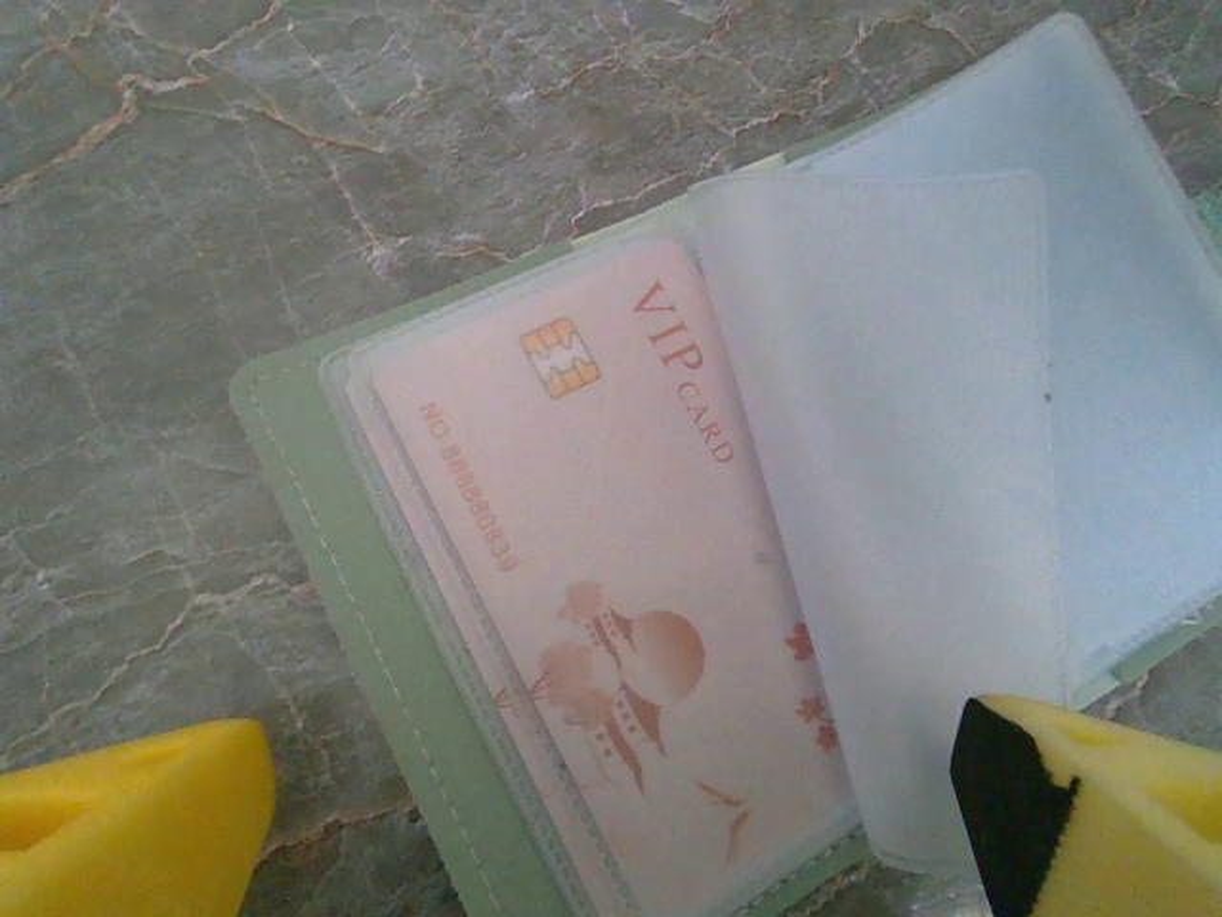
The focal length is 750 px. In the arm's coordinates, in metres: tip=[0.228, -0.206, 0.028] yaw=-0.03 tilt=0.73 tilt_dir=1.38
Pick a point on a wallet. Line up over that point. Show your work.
Wallet: pixel (676, 514)
Spot straight below the gripper: (596, 727)
Error right in the picture ≈ 0.012 m
Error up in the picture ≈ 0.030 m
Picture right, in the arm's axes = (cos(yaw), sin(yaw)) = (cos(-0.03), sin(-0.03)) = (1.000, -0.030)
Picture up, in the arm's axes = (-sin(yaw), cos(yaw)) = (0.030, 1.000)
Move = error right × picture right + error up × picture up = 0.012 × (1.000, -0.030) + 0.030 × (0.030, 1.000) = (0.013, 0.030) m
New position = tip + move = (0.228, -0.206) + (0.013, 0.030) = (0.241, -0.176) m
Length of the move = √(0.013² + 0.030²) = 0.033 m
Already lined up (within 0.02 m)? 0.033 ≥ 0.02, so no
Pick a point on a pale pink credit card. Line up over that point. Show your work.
Pale pink credit card: pixel (579, 491)
Spot straight below the gripper: (596, 727)
Error right in the picture ≈ -0.002 m
Error up in the picture ≈ 0.034 m
Picture right, in the arm's axes = (cos(yaw), sin(yaw)) = (cos(-0.03), sin(-0.03)) = (1.000, -0.030)
Picture up, in the arm's axes = (-sin(yaw), cos(yaw)) = (0.030, 1.000)
Move = error right × picture right + error up × picture up = -0.002 × (1.000, -0.030) + 0.034 × (0.030, 1.000) = (-0.001, 0.034) m
New position = tip + move = (0.228, -0.206) + (-0.001, 0.034) = (0.227, -0.172) m
Length of the move = √((-0.001)² + 0.034²) = 0.034 m
Already lined up (within 0.02 m)? 0.034 ≥ 0.02, so no
